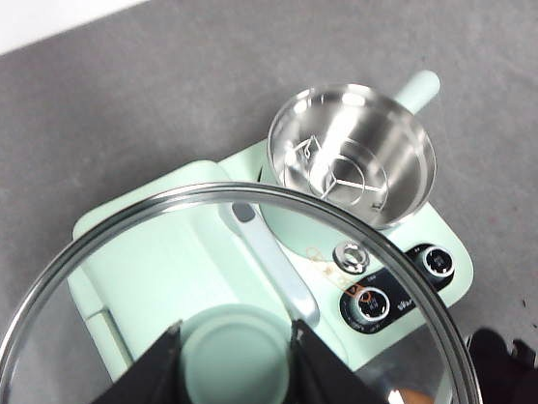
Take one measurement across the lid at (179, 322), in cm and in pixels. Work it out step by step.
True span ≈ 15.0 cm
Edge pixels: (13, 321), (452, 324)
Span in the image = √((452 - 13)² + (324 - 321)²) = 439 px
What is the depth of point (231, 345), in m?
0.110
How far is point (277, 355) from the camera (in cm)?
10.9
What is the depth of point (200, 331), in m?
0.112
